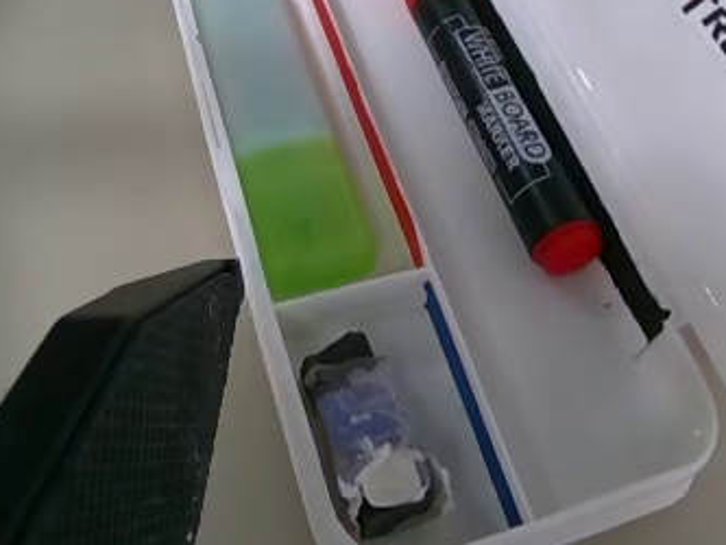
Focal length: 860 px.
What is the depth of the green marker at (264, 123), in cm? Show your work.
Physical size ≈ 2.4 cm
Edge pixels: (228, 133), (321, 108)
Size in pixels = sqrt((321 - 228)^2 + (133 - 108)^2) = 96 px
Depth = focal length * physical size / size in pixels = 860 * 2.4 / 96 = 21.5 cm
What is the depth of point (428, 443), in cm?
18.9
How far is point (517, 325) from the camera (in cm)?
20.7
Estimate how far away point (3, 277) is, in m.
0.206
